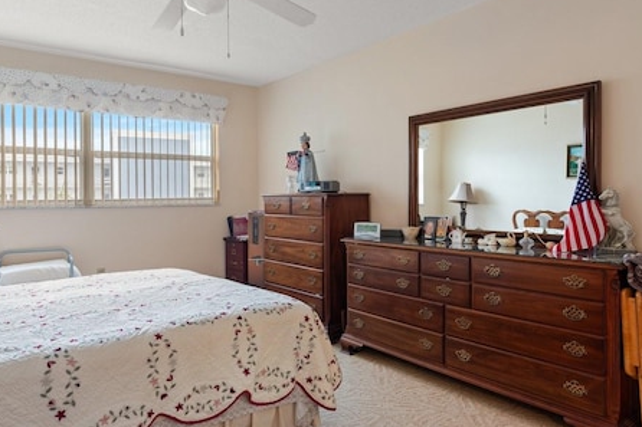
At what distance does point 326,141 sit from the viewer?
450 centimetres

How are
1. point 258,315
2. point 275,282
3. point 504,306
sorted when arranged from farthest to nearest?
point 275,282 → point 504,306 → point 258,315

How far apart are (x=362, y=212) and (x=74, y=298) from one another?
2.55 m

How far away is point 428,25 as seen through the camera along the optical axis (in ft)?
11.8

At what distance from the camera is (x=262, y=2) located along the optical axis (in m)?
2.36

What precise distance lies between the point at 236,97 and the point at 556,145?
355 cm

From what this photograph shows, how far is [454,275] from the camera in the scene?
2.87m

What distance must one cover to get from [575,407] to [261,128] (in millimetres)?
4173

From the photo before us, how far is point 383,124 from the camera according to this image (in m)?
3.96

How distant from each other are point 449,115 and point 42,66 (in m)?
3.67

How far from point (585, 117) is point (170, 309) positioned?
261 cm

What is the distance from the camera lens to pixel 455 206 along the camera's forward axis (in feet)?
11.3

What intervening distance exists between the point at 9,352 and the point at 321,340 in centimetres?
137

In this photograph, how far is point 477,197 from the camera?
3.30m

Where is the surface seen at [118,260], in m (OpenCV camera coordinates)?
(-2.13, 0.50, 4.34)

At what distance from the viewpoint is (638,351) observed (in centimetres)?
219

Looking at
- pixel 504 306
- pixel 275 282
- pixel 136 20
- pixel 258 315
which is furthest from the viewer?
pixel 275 282

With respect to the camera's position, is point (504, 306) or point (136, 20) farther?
point (136, 20)

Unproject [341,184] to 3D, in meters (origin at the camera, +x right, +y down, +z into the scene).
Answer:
(0.19, -0.28, 4.37)

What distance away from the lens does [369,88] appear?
160 inches

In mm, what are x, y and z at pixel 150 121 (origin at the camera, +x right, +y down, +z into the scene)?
(-1891, -1016, 4605)

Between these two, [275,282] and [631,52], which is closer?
[631,52]

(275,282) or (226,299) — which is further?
(275,282)
